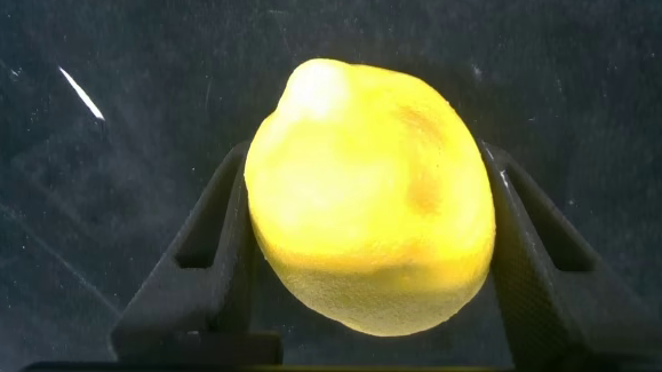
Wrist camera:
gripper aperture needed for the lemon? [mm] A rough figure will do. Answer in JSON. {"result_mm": 63}
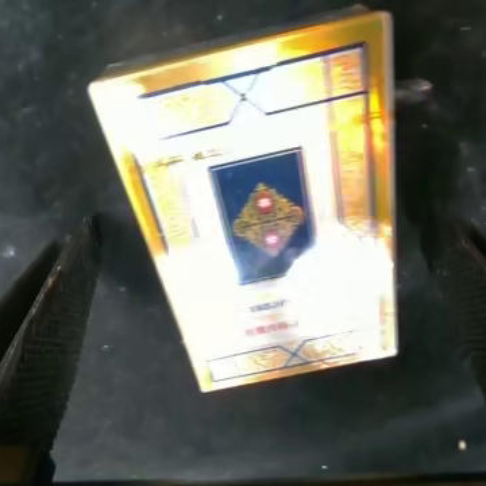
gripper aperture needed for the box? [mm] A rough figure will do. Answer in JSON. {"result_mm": 59}
